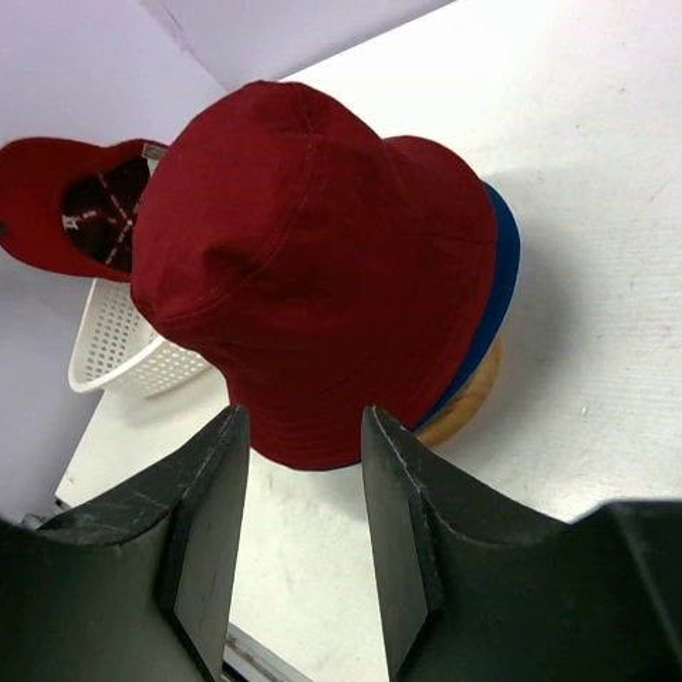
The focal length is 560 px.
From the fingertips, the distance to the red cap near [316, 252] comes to 5.1in.
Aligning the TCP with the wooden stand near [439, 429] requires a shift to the right.
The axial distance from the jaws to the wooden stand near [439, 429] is 4.6in.
